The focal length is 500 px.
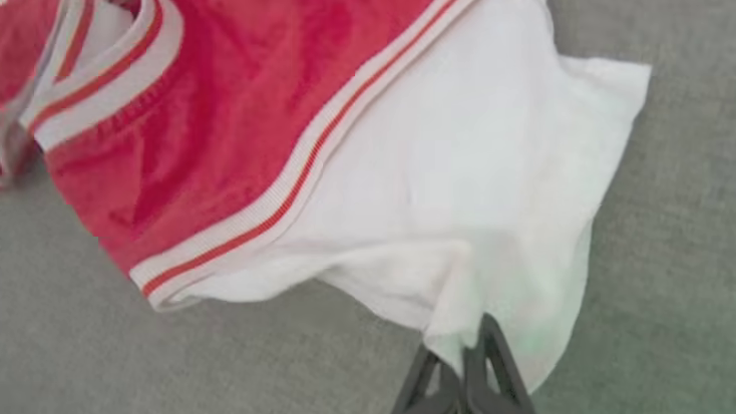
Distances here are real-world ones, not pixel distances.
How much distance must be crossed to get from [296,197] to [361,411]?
6.9cm

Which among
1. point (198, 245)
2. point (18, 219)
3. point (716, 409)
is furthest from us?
point (18, 219)

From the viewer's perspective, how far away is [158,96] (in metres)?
0.186

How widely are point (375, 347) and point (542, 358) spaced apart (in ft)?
0.174

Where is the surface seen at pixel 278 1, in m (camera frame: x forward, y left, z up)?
(0.192, 0.031, 0.074)

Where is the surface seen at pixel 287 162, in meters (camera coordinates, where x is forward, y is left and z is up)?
(0.170, 0.026, 0.014)

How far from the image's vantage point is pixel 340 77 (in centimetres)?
17.4

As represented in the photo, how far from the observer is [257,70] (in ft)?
0.617

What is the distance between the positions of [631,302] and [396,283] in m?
0.063

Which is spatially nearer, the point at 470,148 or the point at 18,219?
the point at 470,148

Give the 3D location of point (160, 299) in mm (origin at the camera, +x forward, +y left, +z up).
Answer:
(167, 65, -30)

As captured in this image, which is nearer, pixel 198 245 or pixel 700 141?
pixel 700 141

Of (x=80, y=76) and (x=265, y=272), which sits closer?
(x=265, y=272)

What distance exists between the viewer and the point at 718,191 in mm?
124

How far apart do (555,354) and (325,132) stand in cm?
9.9

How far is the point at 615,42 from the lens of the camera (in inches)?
6.08

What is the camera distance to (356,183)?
158 millimetres

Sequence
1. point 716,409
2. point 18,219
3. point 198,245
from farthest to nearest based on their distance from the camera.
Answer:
point 18,219 → point 198,245 → point 716,409

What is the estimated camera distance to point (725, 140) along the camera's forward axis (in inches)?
5.04

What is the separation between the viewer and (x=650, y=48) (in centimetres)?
14.9

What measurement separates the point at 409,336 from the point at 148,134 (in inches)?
4.40

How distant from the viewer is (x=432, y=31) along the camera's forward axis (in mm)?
161

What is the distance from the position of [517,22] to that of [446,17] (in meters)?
0.023
